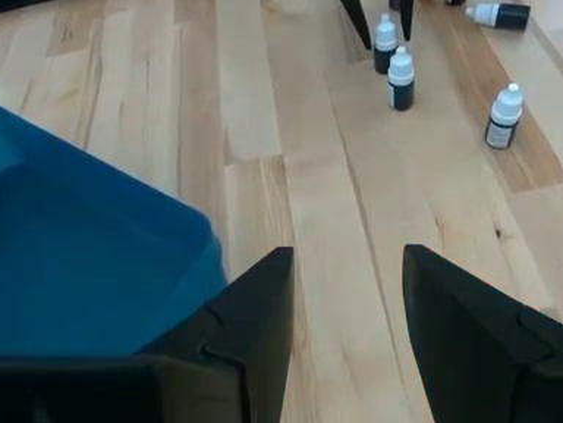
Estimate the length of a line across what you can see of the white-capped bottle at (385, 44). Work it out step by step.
True span ≈ 4.5 cm
Opposite edges: (385, 13), (385, 74)
Apparent span = 74 - 13 = 61 px
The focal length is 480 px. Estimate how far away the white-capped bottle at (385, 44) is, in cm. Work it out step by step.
Distance = focal length * true span / apparent span = 480 * 4.5 / 61 = 35.4 cm
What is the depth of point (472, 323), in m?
0.07
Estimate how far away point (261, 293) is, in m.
0.08
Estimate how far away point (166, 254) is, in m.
0.31
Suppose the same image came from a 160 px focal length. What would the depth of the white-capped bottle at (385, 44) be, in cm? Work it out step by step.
Distance = focal length * true span / apparent span = 160 * 4.5 / 61 = 11.8 cm
